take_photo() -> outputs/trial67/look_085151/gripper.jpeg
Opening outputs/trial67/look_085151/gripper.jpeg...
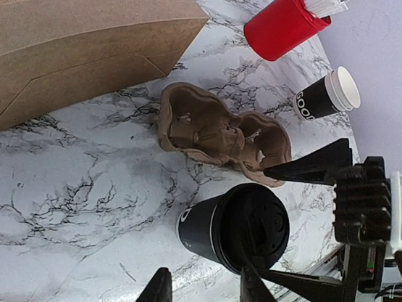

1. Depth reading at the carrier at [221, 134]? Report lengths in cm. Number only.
31.3
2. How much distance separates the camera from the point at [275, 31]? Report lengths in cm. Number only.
41.5
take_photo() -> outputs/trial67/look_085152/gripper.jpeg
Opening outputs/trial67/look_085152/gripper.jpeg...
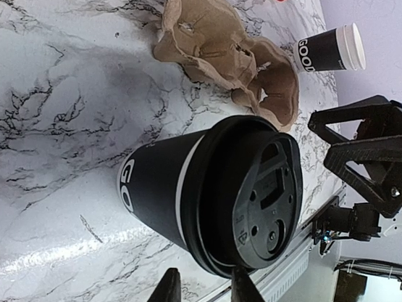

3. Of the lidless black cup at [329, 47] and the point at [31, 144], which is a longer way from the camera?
lidless black cup at [329, 47]
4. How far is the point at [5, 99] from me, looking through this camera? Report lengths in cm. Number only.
12.6
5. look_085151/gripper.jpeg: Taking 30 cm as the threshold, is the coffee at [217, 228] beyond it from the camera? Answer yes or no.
no
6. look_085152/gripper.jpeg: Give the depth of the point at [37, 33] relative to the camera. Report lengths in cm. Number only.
13.8
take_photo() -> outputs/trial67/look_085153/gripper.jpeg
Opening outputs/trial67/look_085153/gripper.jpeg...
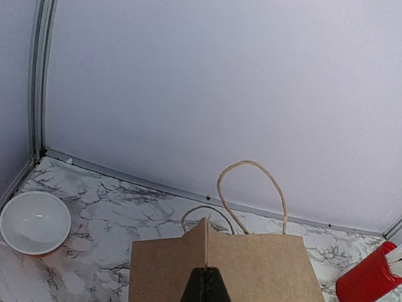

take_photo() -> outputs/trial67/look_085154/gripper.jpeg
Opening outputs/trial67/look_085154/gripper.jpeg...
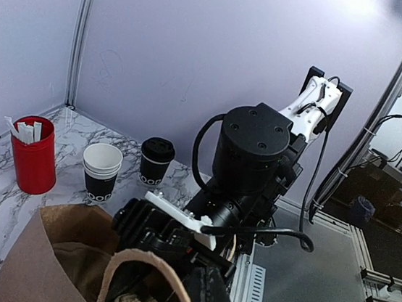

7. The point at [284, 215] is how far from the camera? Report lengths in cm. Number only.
74.6
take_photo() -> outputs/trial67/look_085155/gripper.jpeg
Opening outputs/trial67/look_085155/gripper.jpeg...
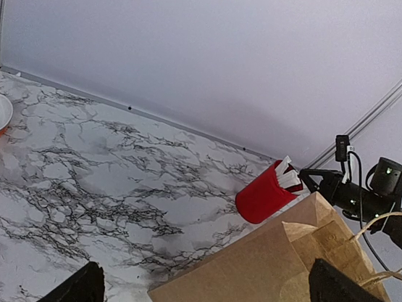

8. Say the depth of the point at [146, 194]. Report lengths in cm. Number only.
51.7
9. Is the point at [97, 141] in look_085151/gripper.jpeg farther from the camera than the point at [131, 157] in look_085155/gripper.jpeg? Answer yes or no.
no
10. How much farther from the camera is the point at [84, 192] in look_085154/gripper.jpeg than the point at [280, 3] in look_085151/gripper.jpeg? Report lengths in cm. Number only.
17.4
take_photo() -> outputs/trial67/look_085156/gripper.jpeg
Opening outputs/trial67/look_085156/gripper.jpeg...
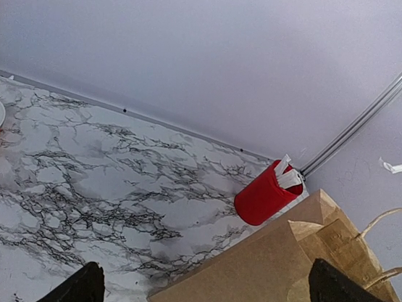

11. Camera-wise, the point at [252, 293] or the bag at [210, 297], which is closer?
point at [252, 293]
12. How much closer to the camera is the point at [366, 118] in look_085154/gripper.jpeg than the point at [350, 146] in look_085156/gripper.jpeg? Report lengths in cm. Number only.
20.7
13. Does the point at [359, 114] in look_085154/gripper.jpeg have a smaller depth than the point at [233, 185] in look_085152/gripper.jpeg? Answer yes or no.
no
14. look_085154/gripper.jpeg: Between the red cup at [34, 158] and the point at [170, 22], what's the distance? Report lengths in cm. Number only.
53.6
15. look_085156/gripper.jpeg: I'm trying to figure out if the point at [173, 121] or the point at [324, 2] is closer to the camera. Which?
point at [324, 2]
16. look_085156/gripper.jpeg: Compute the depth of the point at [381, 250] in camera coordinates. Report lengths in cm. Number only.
59.9
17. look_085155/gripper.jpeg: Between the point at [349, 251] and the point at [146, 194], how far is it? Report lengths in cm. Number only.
40.5
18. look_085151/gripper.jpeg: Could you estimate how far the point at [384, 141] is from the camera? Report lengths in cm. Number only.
61.0
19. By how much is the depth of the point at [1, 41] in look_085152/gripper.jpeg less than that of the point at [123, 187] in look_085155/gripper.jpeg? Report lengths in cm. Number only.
37.6
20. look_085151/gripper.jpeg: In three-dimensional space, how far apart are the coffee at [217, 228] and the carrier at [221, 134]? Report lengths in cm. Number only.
14.4
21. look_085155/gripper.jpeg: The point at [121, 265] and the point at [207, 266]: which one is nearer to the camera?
point at [207, 266]
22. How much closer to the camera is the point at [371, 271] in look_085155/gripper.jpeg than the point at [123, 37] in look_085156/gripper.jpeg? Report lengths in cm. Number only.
27.5
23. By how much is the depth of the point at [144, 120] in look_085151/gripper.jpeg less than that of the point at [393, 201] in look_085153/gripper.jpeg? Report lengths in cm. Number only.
33.4
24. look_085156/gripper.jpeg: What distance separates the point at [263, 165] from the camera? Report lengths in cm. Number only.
82.9
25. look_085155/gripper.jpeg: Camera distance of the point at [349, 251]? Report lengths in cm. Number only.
26.6
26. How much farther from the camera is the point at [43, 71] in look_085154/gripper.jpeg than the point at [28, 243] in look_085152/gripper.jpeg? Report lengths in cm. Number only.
54.2
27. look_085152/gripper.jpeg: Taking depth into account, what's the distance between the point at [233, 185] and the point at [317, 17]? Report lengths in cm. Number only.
67.0
